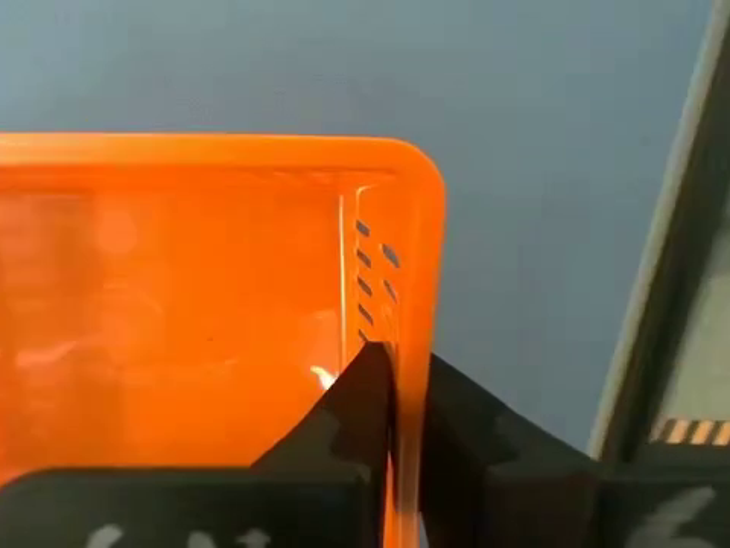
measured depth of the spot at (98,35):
13.1 centimeters
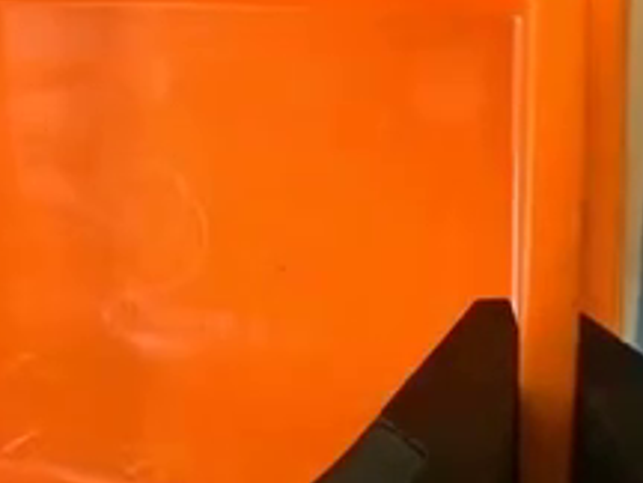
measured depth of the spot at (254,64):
18.5 centimeters
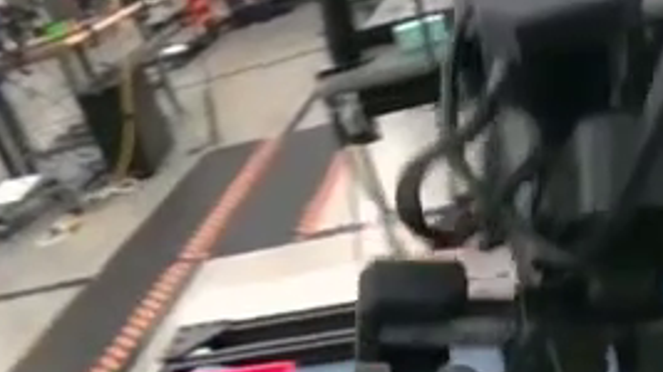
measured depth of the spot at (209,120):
547.3 centimeters
